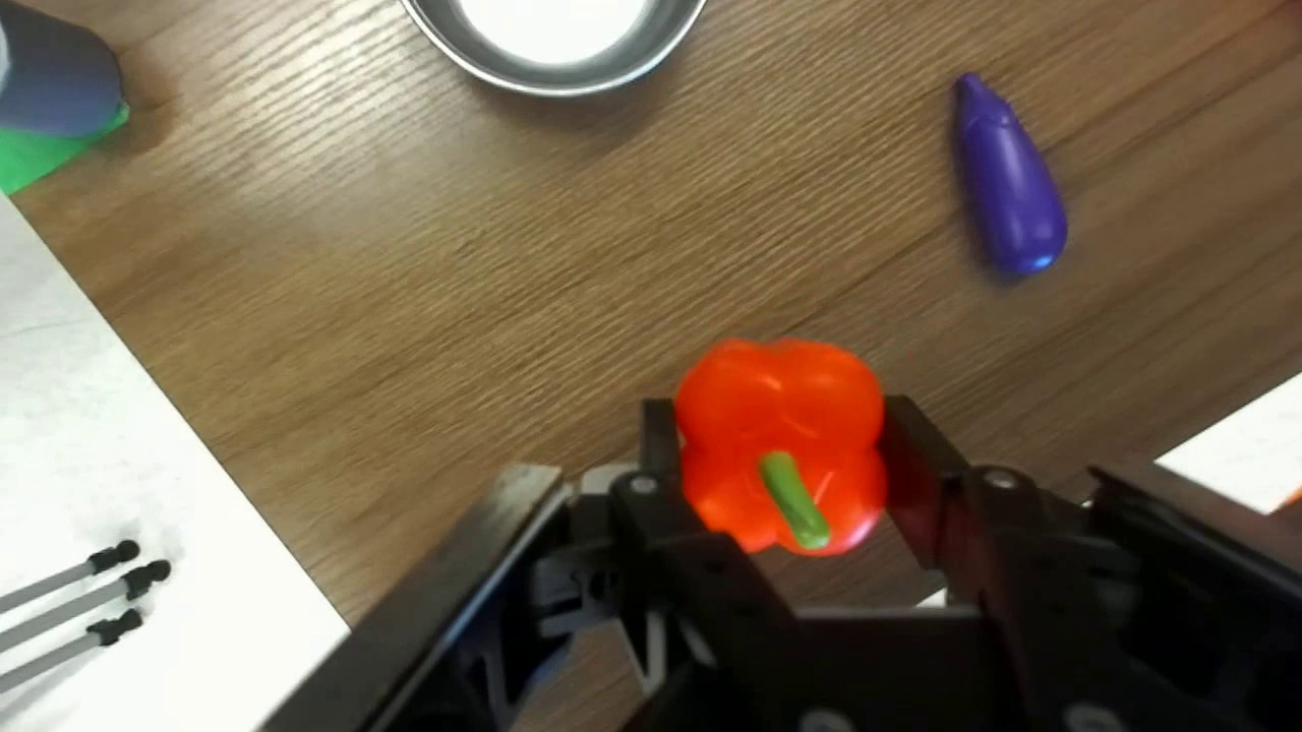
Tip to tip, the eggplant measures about 88mm.
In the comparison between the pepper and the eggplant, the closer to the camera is the pepper.
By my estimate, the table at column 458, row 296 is 319mm from the camera.
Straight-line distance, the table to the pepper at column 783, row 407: 202mm.
